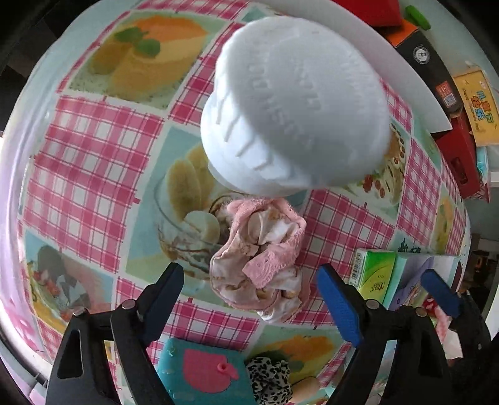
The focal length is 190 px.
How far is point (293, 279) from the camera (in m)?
0.119
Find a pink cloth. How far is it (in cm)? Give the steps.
Location: (253, 272)
Edges: (210, 263), (295, 258)
Size in the image = sqrt((295 - 210)^2 + (263 - 258)^2) = 85 px
True size ≈ 5.4 cm
Depth = focal length * true size / size in the image = 190 * 5.4 / 85 = 12.1 cm
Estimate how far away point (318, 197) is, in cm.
14.6
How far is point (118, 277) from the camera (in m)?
0.117
